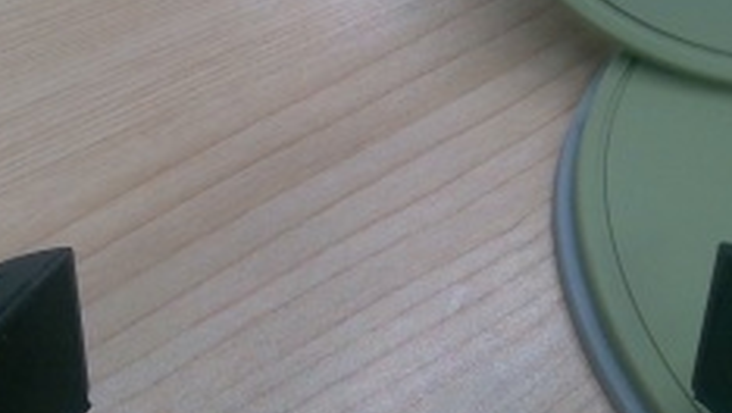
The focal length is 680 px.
The z-distance from the camera to the spot at column 555, row 92 is 16.7cm.
The z-distance from the camera to the spot at column 195, row 20 is 18.3cm.
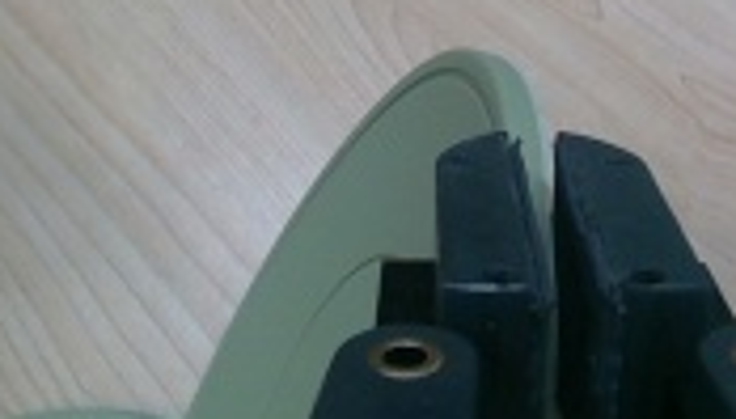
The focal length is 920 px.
The z-distance from the camera to the spot at column 48, row 90 is 33.4cm.
The z-distance from the camera to the spot at column 454, row 205 is 9.2cm.
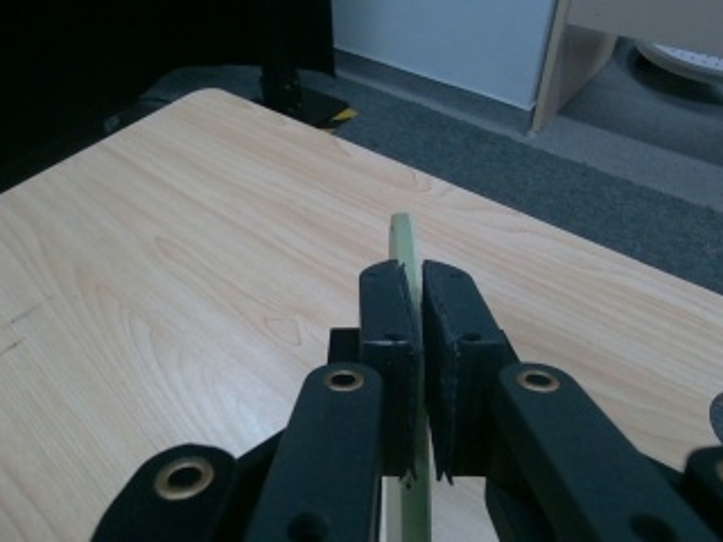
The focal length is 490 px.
The z-distance from the camera to the spot at column 556, row 107 is 147.6cm.
The z-distance from the camera to the spot at column 453, row 59 is 148.4cm.
